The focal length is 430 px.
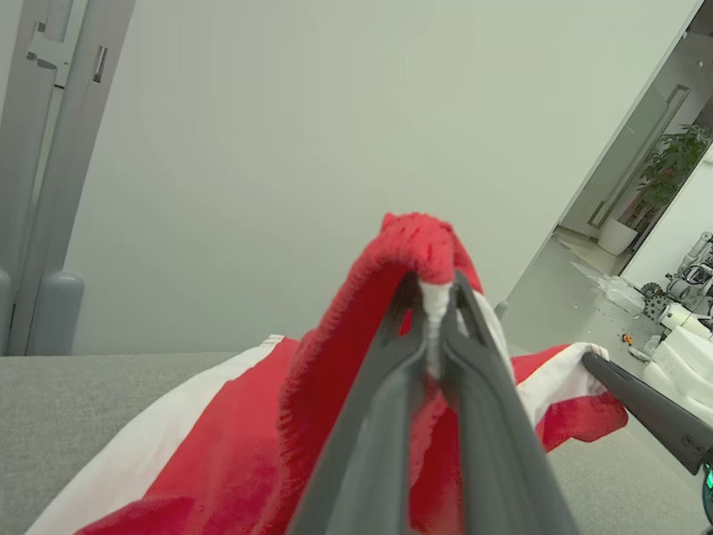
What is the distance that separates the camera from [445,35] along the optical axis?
0.586 metres

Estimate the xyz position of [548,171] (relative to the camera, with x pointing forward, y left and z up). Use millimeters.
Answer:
(891, -424, 214)

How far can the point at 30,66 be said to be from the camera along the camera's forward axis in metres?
0.414

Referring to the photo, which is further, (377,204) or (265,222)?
(377,204)

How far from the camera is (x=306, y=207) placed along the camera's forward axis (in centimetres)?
64.3

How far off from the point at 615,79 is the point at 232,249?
834 millimetres

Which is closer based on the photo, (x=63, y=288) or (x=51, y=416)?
(x=51, y=416)

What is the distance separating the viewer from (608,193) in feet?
14.147

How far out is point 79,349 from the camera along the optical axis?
602 millimetres

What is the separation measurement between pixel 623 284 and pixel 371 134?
3.571m

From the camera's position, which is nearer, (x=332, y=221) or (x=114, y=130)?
(x=114, y=130)

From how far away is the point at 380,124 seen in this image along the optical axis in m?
0.620

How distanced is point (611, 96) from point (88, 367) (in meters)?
1.016

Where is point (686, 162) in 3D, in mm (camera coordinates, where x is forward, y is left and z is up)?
(3761, -3275, 1051)

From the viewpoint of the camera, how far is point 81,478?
0.702ft

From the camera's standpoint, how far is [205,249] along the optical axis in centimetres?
60.4

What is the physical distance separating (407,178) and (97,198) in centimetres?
42.6

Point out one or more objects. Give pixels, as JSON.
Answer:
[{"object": "doorway", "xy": [681, 134]}]
